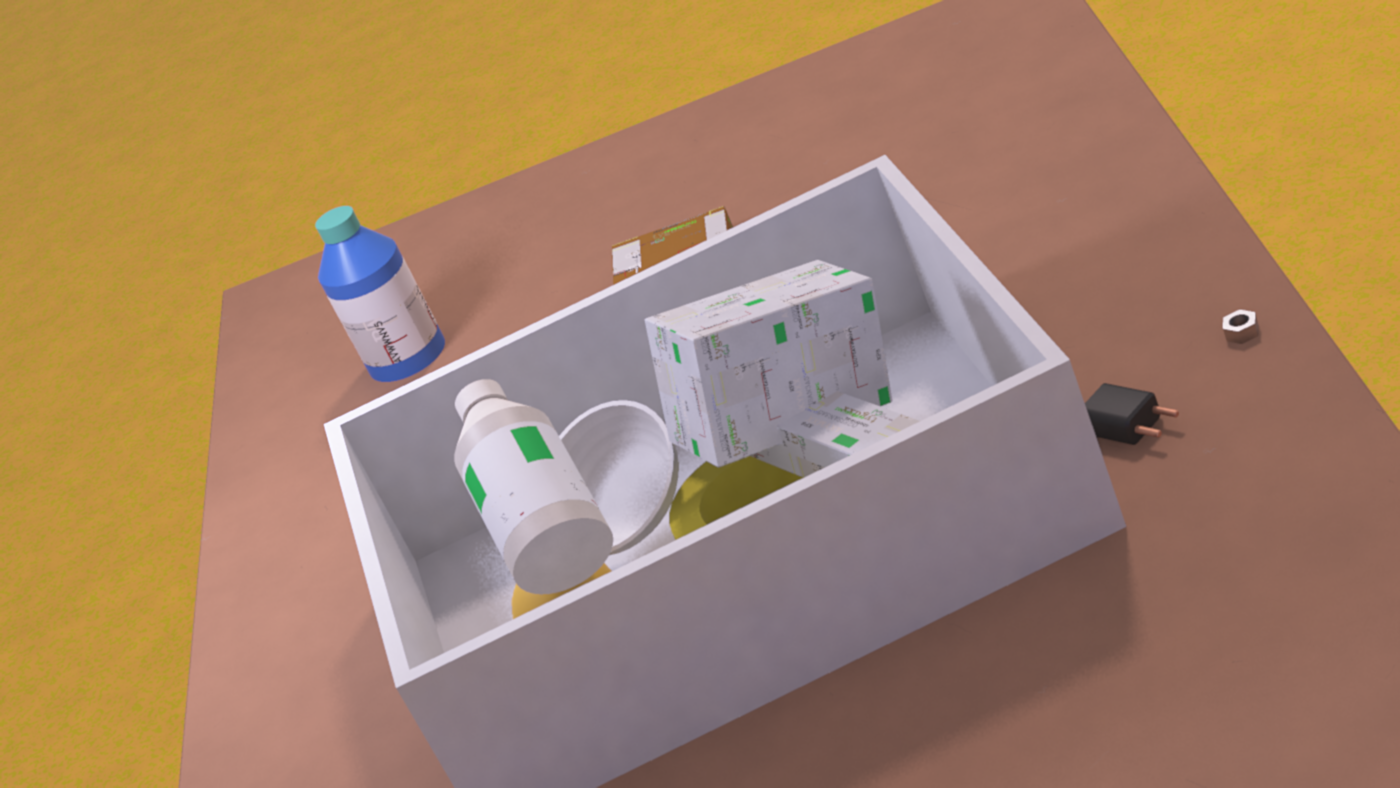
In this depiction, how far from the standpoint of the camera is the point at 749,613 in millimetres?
1280

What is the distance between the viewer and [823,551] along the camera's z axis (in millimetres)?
1274

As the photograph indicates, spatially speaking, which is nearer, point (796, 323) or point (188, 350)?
point (796, 323)

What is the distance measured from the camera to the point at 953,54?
1860 millimetres

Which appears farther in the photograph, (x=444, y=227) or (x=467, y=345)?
(x=444, y=227)

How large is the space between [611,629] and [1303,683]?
361 millimetres

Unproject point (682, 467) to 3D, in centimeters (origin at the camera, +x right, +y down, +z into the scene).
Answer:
(-1.1, 4.8, 152.5)

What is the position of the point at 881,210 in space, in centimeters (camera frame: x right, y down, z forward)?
(11.8, -11.9, 152.2)

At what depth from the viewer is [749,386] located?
1.352 m

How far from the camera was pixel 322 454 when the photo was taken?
5.620ft

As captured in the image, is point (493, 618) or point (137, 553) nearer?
point (493, 618)

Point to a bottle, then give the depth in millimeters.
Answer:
(528, 492), 1327 millimeters

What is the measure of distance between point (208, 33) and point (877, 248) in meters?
3.458

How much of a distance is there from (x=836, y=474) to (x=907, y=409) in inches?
9.54

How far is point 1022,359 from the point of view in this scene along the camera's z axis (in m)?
1.334

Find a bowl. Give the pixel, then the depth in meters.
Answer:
(625,467), 1.456 meters

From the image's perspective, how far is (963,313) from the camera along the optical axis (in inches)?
57.10

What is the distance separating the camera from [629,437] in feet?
4.779

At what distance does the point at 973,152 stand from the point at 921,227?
0.950 ft
